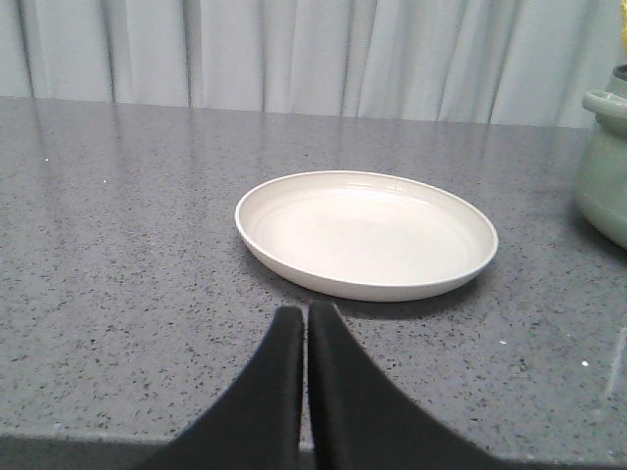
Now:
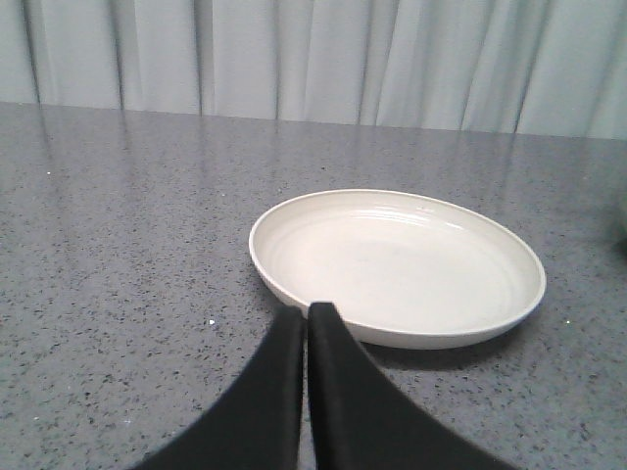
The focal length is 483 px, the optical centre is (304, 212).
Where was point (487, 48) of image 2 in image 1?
[461, 43]
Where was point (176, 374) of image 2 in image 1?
[171, 324]
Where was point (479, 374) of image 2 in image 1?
[436, 322]
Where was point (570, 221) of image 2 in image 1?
[531, 200]
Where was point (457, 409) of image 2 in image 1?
[414, 349]
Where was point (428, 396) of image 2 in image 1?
[390, 339]
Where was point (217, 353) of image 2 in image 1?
[207, 308]
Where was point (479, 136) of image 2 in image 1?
[455, 126]
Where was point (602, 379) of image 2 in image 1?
[543, 326]
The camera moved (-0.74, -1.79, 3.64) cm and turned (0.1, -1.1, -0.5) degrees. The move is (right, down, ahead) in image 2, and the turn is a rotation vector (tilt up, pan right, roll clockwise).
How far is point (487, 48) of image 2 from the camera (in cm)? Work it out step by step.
In image 1: (461, 43)
Lens distortion: small
Without the rotation = (461, 43) rotated by (-0.1, 1.1, 0.5) degrees = (473, 44)
Parallax in x = 473 − 487 = -14 px
Pixels from centre = 473 − 304 = 169 px
Depth = (focal length × move right − pixels from centre × move ahead) / parallax = (483 × (-0.74) − 169 × 3.64) / (-14) = (-357.42 − 615.16) / (-14) = -972.58 / (-14) = 69.5 cm
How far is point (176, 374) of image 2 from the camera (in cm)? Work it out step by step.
In image 1: (171, 324)
Lens distortion: small
Without the rotation = (171, 324) rotated by (-0.1, 1.1, 0.5) degrees = (180, 323)
Parallax in y = 323 − 374 = -51 px
Pixels from centre = 323 − 212 = 111 px
Depth = (focal length × move down − pixels from centre × move ahead) / parallax = (483 × (-1.79) − 111 × 3.64) / (-51) = (-864.57 − 404.04) / (-51) = -1268.61 / (-51) = 24.9 cm
